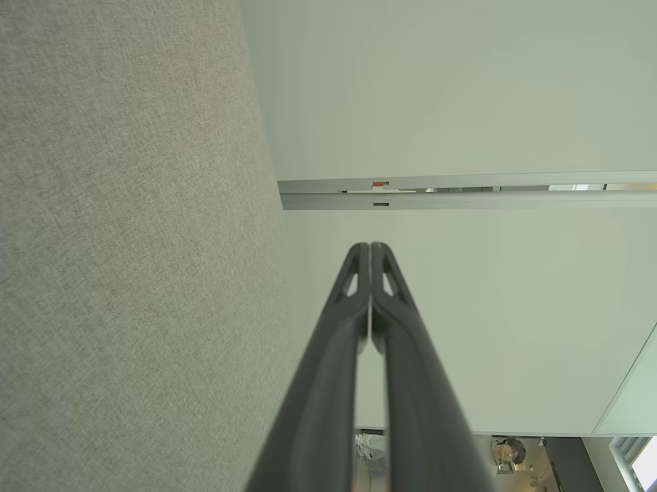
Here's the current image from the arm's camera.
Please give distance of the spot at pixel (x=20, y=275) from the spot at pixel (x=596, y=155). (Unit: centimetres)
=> 84.0 cm
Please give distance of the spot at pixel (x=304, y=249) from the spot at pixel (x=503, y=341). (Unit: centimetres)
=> 62.4 cm
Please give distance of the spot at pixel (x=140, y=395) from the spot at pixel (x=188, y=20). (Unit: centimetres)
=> 26.2 cm
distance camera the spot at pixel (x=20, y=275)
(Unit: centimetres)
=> 14.5 cm
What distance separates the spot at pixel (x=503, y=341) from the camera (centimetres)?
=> 91.5 cm
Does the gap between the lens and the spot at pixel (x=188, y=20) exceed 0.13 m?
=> yes
